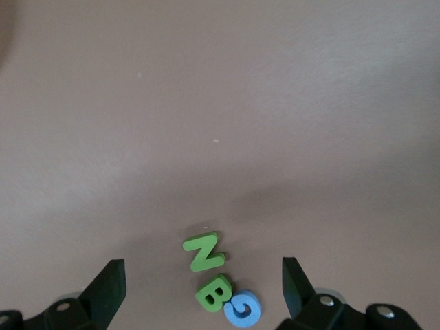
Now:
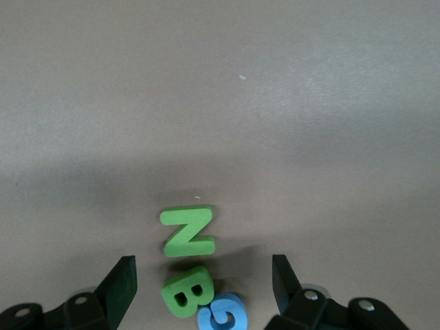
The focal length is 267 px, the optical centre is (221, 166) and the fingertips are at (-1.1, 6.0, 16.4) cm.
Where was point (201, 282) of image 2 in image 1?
[220, 285]
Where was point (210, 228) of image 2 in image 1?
[219, 247]
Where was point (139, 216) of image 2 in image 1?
[170, 248]
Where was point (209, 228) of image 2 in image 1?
[218, 247]
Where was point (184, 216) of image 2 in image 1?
[198, 243]
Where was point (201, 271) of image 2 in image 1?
[220, 278]
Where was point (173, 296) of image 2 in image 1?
[204, 298]
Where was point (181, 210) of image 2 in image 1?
[196, 239]
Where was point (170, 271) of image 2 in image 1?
[199, 281]
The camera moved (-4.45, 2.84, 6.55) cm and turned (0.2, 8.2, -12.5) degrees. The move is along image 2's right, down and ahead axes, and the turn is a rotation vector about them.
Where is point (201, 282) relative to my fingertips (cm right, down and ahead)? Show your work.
Match in image 1: (220, 285)
Lens distortion: small
With the camera's turn undone = (220, 285) rotated by (-0.2, -8.2, 12.5) degrees = (155, 281)
Parallax in x = 155 - 201 = -46 px
Pixels from centre = 155 - 221 = -66 px
Depth = (focal length · move right - pixels from centre · move ahead) / parallax = (267 · (-4.45) - (-66) · 6.55) / (-46) = (-1188.15 - (-432.3)) / (-46) = -755.85 / (-46) = 16.4 cm
Right of the camera = (x - centre x) · depth / focal length = (201 - 221) · 16.4 / 267 = -1.2 cm
Down from the camera = (y - centre y) · depth / focal length = (282 - 166) · 16.4 / 267 = 7.1 cm
Offset = (right, down, depth) - fingertips = (-1.2, 7.1, 16.4) - (-1.1, 6.0, 16.4) = (-0.1, 1.1, 0.0) cm
Would closing now pinch that exact spot? maybe
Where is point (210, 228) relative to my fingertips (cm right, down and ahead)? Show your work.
Match in image 1: (219, 247)
Lens distortion: small
With the camera's turn undone = (219, 247) rotated by (-0.2, -8.2, 12.5) degrees = (163, 243)
Parallax in x = 163 - 210 = -47 px
Pixels from centre = 163 - 221 = -58 px
Depth = (focal length · move right - pixels from centre · move ahead) / parallax = (267 · (-4.45) - (-58) · 6.55) / (-47) = (-1188.15 - (-379.9)) / (-47) = -808.25 / (-47) = 17.2 cm
Right of the camera = (x - centre x) · depth / focal length = (210 - 221) · 17.2 / 267 = -0.7 cm
Down from the camera = (y - centre y) · depth / focal length = (228 - 166) · 17.2 / 267 = 4.0 cm
Offset = (right, down, depth) - fingertips = (-0.7, 4.0, 17.2) - (-1.1, 6.0, 16.4) = (0.4, -2.0, 0.8) cm
Would closing now pinch that exact spot? no
